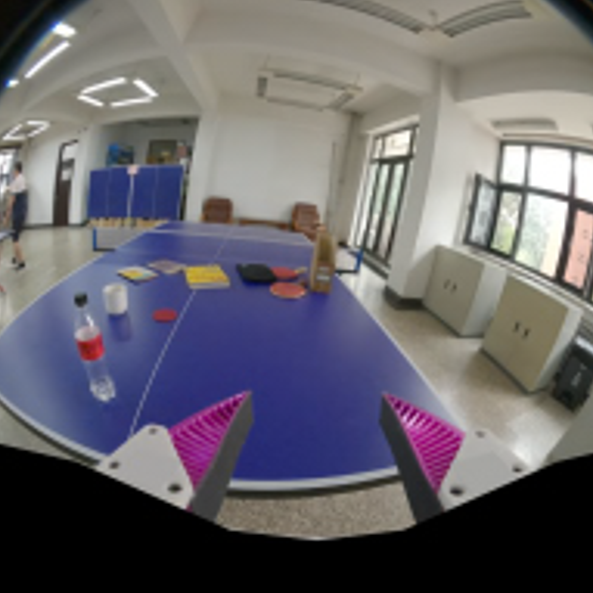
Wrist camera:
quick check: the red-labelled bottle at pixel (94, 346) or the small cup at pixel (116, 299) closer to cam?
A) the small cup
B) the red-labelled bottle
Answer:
B
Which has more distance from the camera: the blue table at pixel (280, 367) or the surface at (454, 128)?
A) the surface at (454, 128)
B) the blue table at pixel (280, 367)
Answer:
A
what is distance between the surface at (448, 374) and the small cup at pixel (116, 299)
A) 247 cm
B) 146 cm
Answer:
A
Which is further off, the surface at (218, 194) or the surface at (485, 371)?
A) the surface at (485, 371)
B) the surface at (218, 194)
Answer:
B
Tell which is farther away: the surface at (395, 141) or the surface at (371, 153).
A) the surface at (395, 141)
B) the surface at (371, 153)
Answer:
B
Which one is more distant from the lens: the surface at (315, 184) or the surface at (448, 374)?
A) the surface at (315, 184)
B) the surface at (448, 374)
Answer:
A
